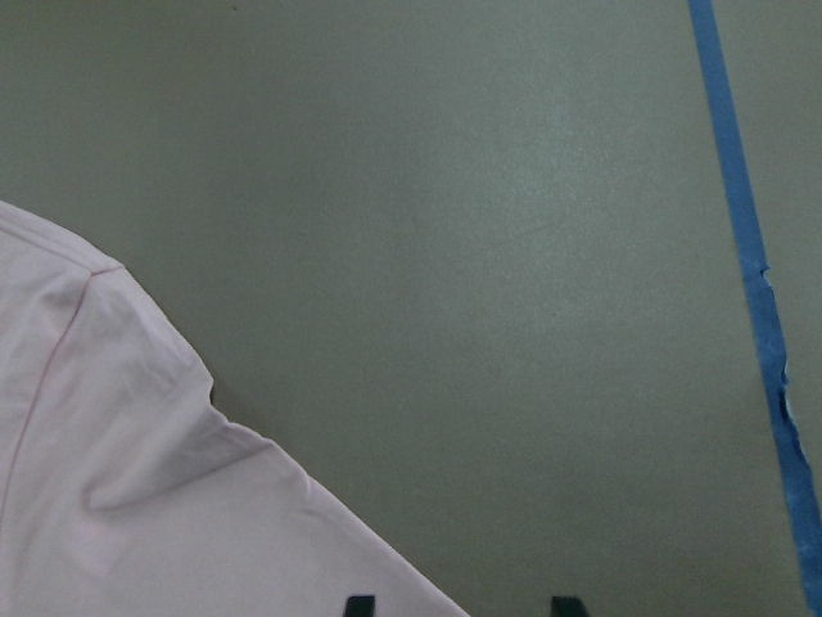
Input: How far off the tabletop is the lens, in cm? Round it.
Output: 22
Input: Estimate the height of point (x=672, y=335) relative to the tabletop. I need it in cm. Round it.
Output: 0
